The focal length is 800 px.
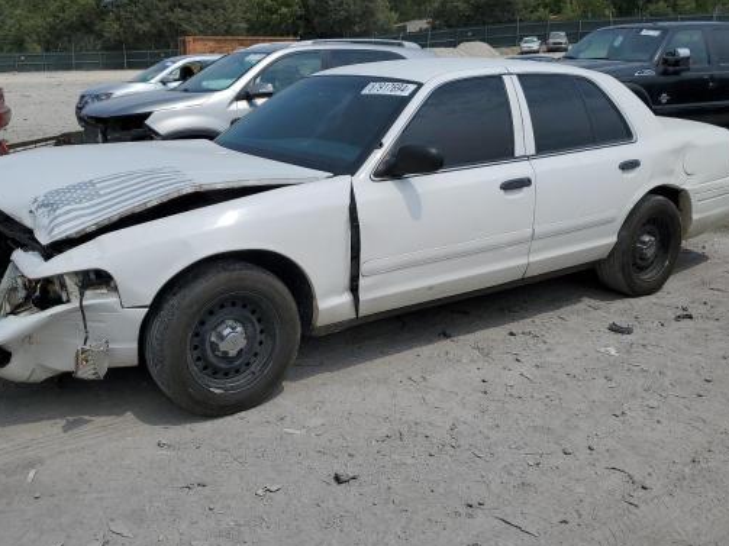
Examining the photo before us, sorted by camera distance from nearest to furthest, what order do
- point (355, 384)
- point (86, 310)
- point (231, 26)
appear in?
point (86, 310)
point (355, 384)
point (231, 26)

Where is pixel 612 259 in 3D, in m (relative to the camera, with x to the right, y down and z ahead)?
(1.70, -0.09, 5.52)

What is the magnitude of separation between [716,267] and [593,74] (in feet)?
7.10

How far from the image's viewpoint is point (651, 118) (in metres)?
5.65

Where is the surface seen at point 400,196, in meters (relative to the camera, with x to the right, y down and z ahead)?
(0.19, -0.41, 4.24)

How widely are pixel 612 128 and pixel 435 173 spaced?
1.65 m

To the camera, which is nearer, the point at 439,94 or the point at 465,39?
the point at 439,94

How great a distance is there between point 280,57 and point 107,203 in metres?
5.99

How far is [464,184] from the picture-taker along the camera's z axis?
4.51m

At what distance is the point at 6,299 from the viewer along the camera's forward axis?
358 centimetres

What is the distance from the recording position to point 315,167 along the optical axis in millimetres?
4316

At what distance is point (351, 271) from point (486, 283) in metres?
1.02

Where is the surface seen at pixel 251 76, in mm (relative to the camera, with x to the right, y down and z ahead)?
(-1306, -2278, 9113)

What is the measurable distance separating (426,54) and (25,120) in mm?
12479

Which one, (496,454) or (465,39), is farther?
(465,39)

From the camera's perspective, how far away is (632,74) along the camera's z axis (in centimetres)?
1044

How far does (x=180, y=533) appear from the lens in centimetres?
302

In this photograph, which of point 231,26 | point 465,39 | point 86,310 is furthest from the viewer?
point 231,26

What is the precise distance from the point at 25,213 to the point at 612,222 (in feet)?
11.9

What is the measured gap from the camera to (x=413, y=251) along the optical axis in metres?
4.35

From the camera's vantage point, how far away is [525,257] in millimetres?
4912

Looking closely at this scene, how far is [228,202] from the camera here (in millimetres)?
3815

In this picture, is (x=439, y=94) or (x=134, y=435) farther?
(x=439, y=94)
